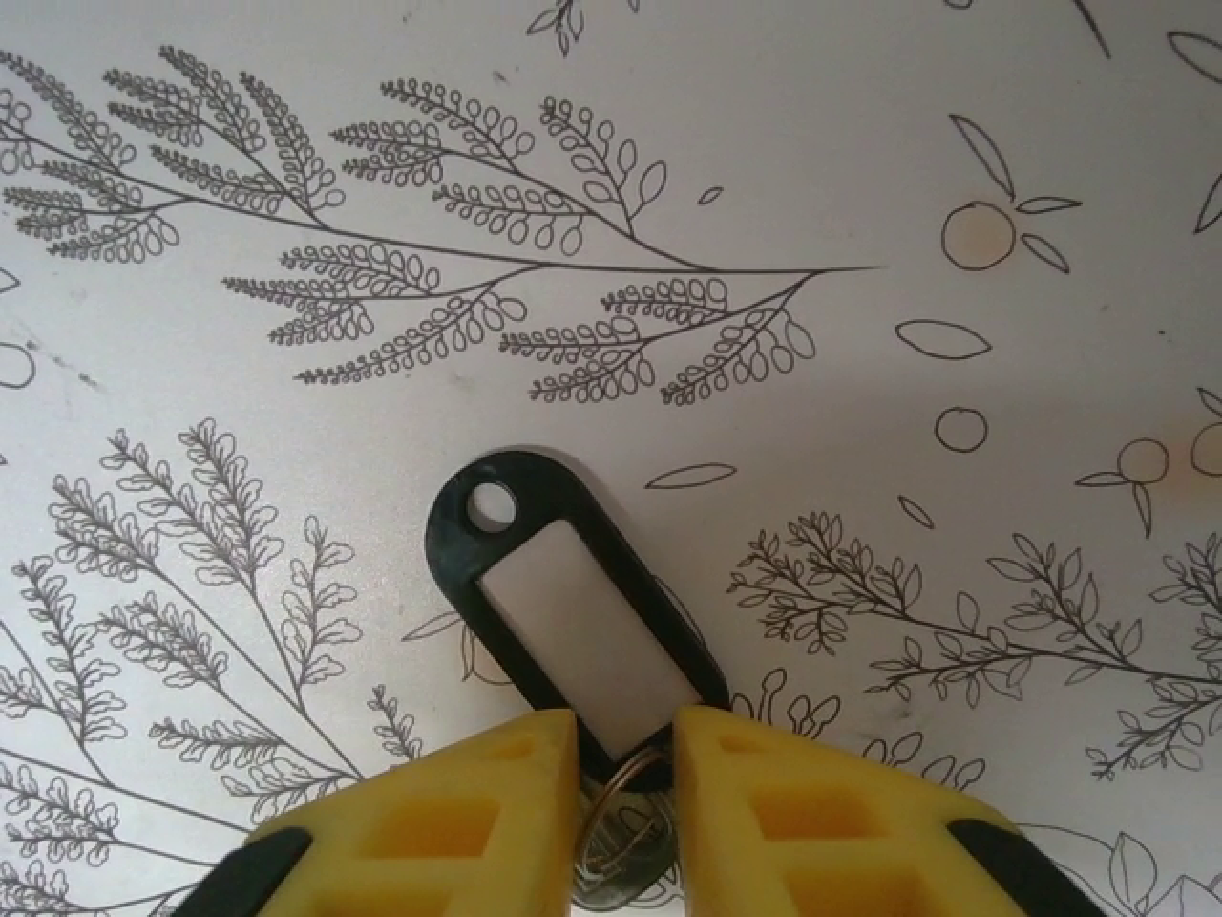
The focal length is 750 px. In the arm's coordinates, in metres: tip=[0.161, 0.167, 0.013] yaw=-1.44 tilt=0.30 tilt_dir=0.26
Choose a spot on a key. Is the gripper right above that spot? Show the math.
Key: at (621, 872)
Going straight down, the gripper lands at: (626, 730)
Offset right in the image ≈ -0.002 m
Offset up in the image ≈ -0.022 m
Image right, in the arm's axes = (cos(yaw), sin(yaw)) = (cos(-1.44), sin(-1.44)) = (0.130, -0.991)
Image up, in the arm's axes = (-sin(yaw), cos(yaw)) = (0.991, 0.130)
Move = offset right × image right + offset up × image up = -0.002 × (0.130, -0.991) + (-0.022) × (0.991, 0.130) = (-0.022, -0.001) m
New position = tip + move = (0.161, 0.167) + (-0.022, -0.001) = (0.139, 0.166) m
Distance to move = √((-0.022)² + (-0.001)²) = 0.022 m
Lined up (within 0.02 m)? 0.022 ≥ 0.02, so no
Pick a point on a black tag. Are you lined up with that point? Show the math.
Black tag: at (573, 612)
Going straight down, the gripper lands at: (626, 730)
Offset right in the image ≈ -0.007 m
Offset up in the image ≈ 0.016 m
Image right, in the arm's axes = (cos(yaw), sin(yaw)) = (cos(-1.44), sin(-1.44)) = (0.130, -0.991)
Image up, in the arm's axes = (-sin(yaw), cos(yaw)) = (0.991, 0.130)
Move = offset right × image right + offset up × image up = -0.007 × (0.130, -0.991) + 0.016 × (0.991, 0.130) = (0.015, 0.009) m
New position = tip + move = (0.161, 0.167) + (0.015, 0.009) = (0.176, 0.176) m
Distance to move = √(0.015² + 0.009²) = 0.017 m
Lined up (within 0.02 m)? 0.017 < 0.02, so yes
